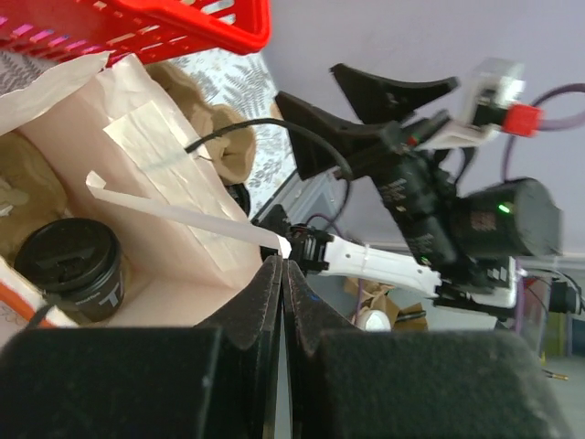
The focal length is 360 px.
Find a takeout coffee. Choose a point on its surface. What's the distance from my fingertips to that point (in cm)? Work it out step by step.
Where the fingertips would meet: pixel (282, 266), depth ≈ 14.9 cm
Takeout coffee: pixel (68, 265), depth ≈ 32.0 cm
Forward = object depth - fingertip depth = 32.0 - 14.9 = 17.1 cm
Right of the fingertips ≈ -19.5 cm
Down from the fingertips ≈ 2.1 cm
Distance = sqrt(forward^2 + right^2 + down^2) = sqrt(17.1^2 + (-19.5)^2 + 2.1^2) = 26.0 cm
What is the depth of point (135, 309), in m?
0.38
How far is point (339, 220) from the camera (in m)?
0.92
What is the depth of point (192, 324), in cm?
31.7
